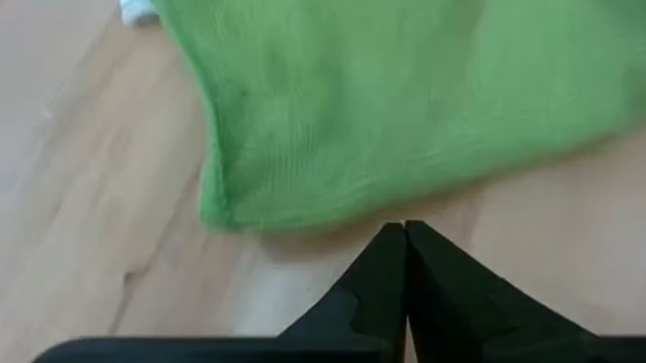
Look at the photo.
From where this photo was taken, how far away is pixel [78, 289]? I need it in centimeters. The camera is 13.1 centimeters from pixel [78, 289].
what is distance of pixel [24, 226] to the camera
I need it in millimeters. It's 140 millimeters away.
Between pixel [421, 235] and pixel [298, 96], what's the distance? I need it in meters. They're about 0.056 meters apart.
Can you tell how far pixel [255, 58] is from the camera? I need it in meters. It's about 0.138 meters away.
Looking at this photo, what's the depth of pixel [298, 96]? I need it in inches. I'd say 5.2 inches.
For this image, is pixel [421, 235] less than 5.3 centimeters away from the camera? No
